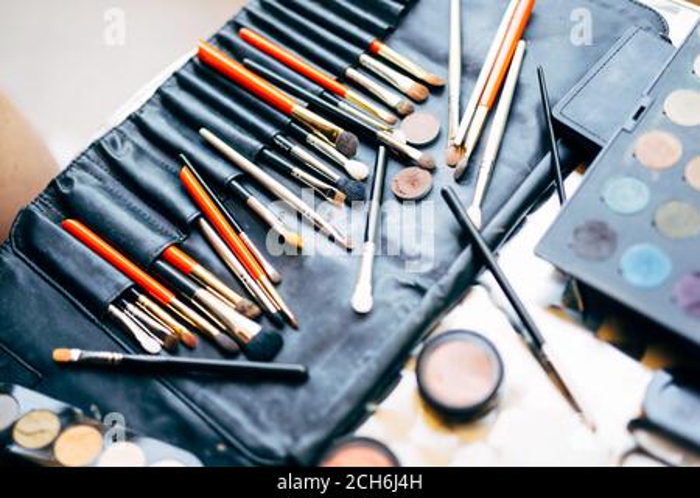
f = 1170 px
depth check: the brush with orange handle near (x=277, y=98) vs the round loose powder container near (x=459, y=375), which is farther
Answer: The brush with orange handle.
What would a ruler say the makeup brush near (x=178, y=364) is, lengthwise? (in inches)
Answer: Roughly 5.6 inches.
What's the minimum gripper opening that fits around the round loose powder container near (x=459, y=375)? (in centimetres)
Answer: Roughly 4.9 centimetres.
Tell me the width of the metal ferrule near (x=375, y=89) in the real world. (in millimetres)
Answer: Roughly 8 millimetres.
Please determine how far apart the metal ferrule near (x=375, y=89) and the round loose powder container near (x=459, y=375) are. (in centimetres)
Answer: Roughly 21.0 centimetres.
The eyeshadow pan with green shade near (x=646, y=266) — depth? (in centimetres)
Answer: Roughly 63.3 centimetres.
